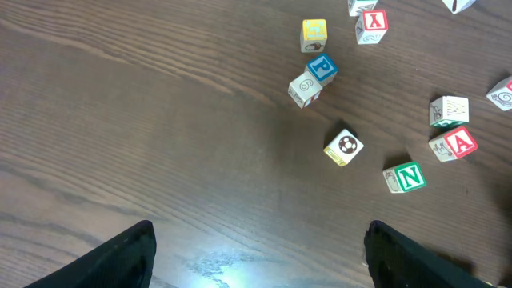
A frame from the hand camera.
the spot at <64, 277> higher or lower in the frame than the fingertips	lower
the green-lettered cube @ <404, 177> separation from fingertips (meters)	0.257
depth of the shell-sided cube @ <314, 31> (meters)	0.332
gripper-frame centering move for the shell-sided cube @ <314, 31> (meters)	right 0.072 / up 0.056
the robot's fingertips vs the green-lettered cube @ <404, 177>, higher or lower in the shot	lower
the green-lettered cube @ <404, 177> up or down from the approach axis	down
